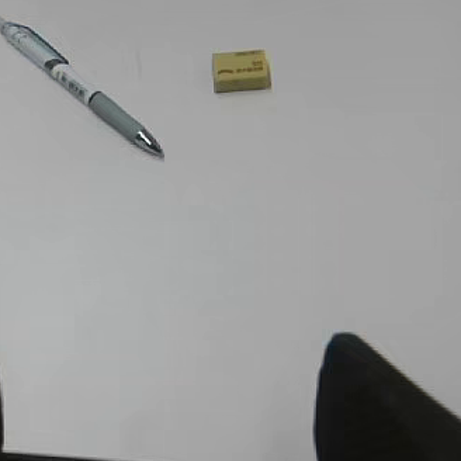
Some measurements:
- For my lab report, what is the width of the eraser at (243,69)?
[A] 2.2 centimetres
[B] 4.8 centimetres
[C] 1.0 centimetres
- A
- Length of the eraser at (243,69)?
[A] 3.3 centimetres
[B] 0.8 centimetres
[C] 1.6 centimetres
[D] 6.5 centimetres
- A
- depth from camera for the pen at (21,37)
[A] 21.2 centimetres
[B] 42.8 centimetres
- B
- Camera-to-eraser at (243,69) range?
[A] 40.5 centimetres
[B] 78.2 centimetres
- A
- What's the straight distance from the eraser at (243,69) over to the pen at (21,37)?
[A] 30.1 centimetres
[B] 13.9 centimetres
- B
